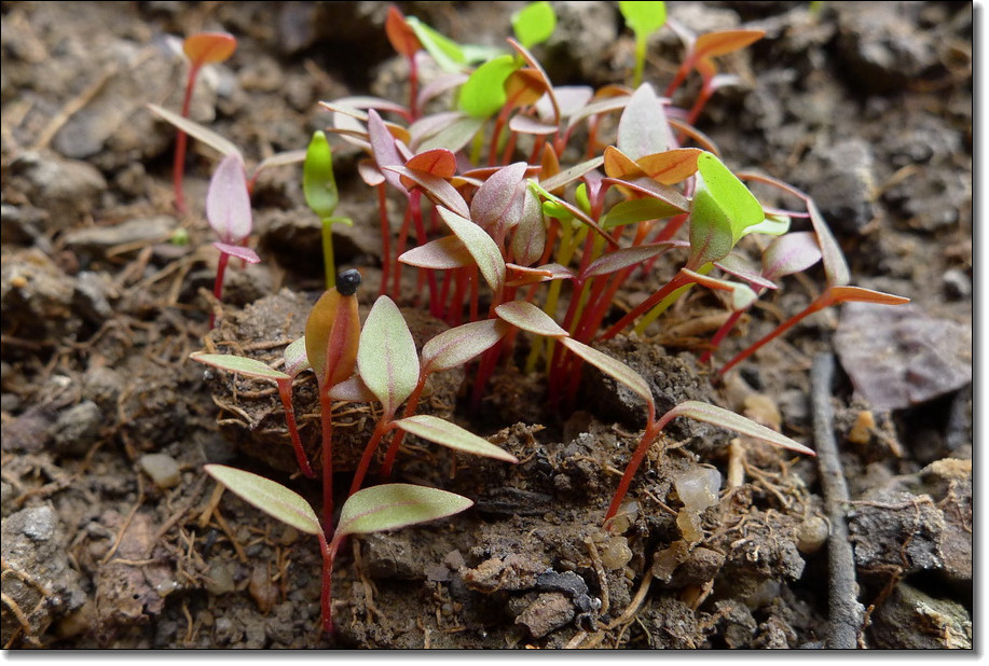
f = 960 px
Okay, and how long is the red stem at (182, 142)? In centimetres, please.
2.2 cm.
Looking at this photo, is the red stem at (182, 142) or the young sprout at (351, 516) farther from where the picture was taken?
The red stem.
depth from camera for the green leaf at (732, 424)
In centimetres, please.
9.6 cm.
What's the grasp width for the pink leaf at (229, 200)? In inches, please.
0.2 in.
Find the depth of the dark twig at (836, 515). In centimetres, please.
11.5 cm.
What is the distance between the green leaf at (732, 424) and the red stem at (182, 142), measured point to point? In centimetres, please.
9.3 cm.
